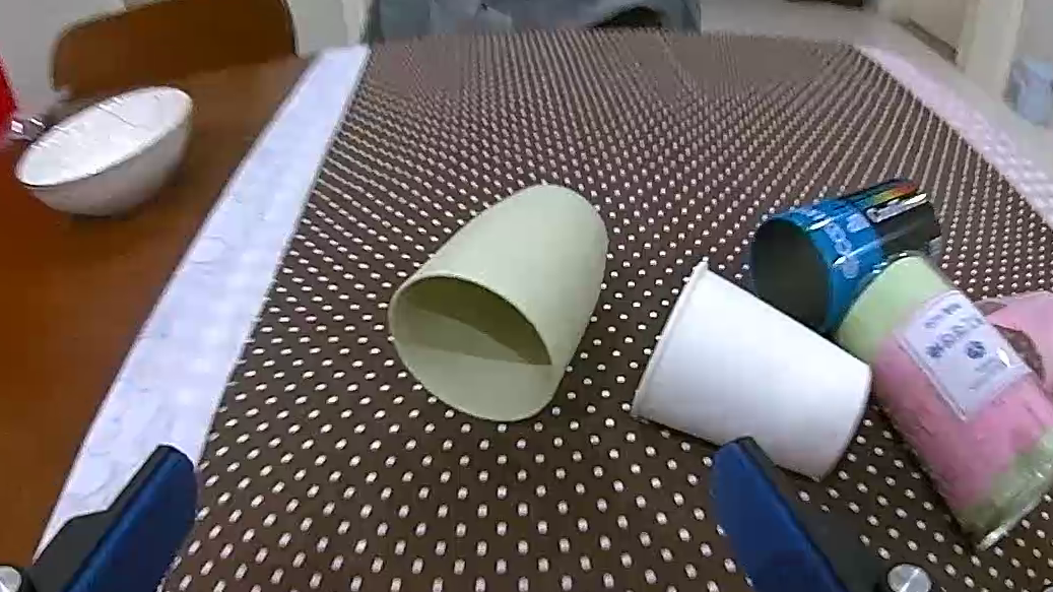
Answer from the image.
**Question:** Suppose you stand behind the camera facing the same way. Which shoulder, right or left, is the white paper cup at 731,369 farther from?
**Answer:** left

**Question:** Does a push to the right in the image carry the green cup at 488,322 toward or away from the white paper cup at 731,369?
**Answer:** toward

